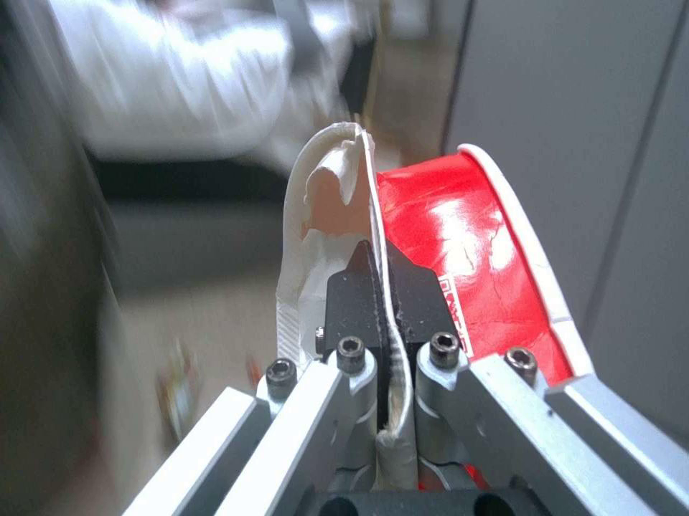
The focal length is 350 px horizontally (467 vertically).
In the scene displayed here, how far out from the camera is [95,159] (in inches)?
26.99

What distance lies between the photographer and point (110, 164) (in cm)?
70.9

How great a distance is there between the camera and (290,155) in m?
1.010

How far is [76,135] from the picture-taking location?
2.061ft
